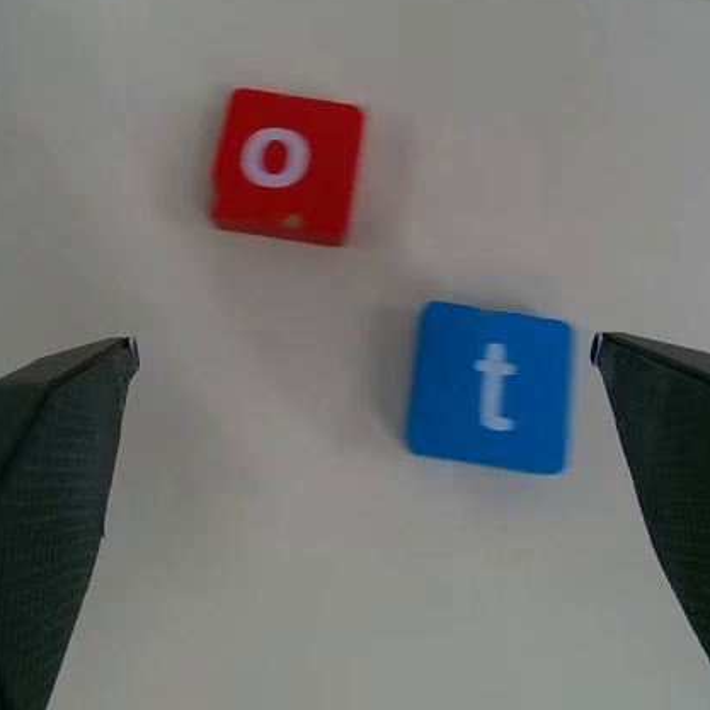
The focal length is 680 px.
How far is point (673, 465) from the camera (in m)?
0.08
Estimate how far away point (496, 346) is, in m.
0.16
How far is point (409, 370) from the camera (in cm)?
17.8
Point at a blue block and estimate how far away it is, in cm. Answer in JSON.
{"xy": [492, 370], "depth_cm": 15.7}
